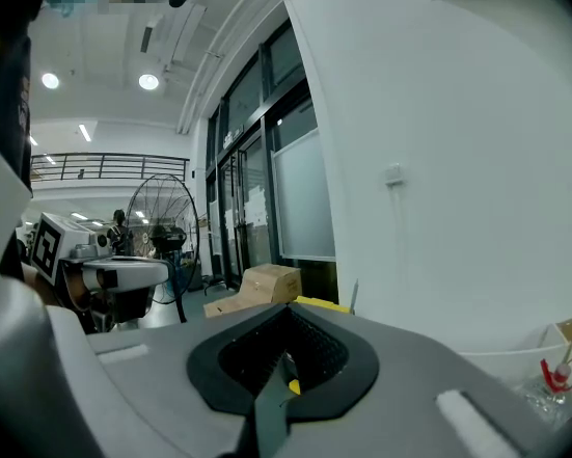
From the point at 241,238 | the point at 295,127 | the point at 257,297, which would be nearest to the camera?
the point at 257,297

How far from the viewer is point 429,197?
1.785 ft

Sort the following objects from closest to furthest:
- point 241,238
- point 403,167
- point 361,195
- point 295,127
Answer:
point 403,167, point 361,195, point 295,127, point 241,238

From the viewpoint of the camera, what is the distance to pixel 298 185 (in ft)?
5.18

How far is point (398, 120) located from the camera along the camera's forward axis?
0.59 metres

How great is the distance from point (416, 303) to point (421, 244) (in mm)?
294

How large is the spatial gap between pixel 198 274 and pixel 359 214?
11.805 ft

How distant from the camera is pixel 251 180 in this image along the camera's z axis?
87.09 inches

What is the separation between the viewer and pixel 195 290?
3.11m

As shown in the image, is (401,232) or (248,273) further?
(248,273)

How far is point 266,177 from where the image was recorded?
1816mm

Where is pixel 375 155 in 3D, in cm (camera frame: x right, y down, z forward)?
(46.3, -38.5, 70.7)

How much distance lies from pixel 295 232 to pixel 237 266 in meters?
1.56

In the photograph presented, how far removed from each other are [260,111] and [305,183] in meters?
1.26

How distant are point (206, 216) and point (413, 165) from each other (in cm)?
391.9

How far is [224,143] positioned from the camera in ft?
8.73

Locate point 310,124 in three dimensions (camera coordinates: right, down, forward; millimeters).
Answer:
(253, -1086, 1439)

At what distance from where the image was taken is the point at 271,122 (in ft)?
6.00

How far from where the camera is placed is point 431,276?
544mm

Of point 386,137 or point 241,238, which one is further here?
point 241,238

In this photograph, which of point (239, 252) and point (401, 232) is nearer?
point (401, 232)

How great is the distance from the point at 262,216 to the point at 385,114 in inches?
67.22

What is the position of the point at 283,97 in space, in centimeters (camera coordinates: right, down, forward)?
(-3.0, -149.0, 147.0)
